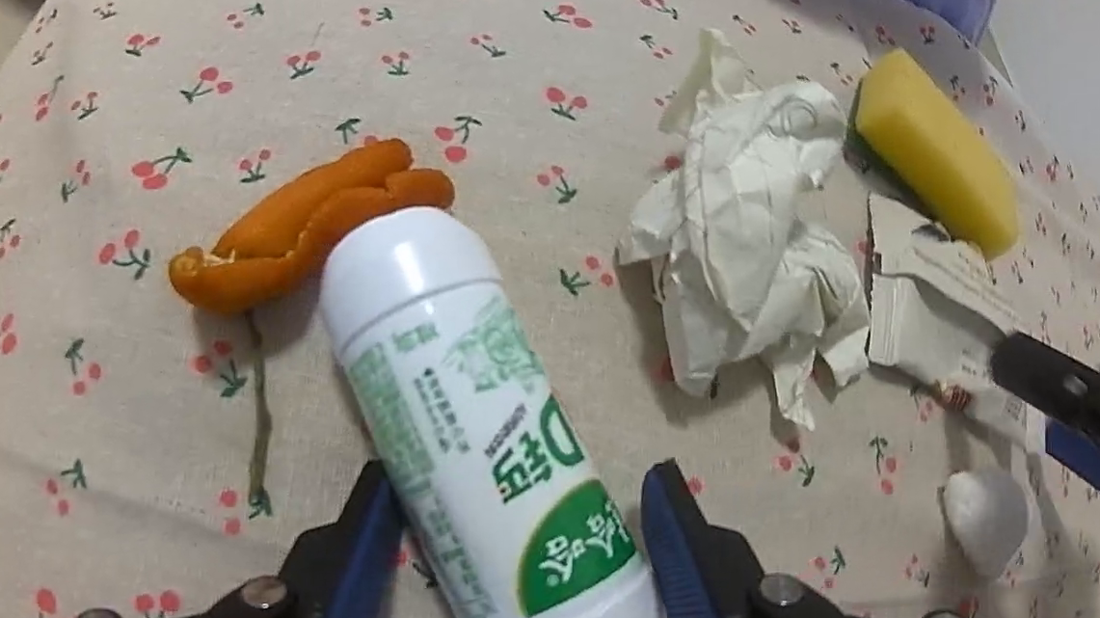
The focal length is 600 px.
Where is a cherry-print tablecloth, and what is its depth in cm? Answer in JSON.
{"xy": [63, 159], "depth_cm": 13.6}
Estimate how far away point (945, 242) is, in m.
0.19
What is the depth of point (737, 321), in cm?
12.4
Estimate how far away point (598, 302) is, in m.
0.15
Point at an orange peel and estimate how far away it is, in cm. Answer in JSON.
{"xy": [313, 236], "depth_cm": 12.6}
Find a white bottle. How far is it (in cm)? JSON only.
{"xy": [492, 458], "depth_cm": 10.2}
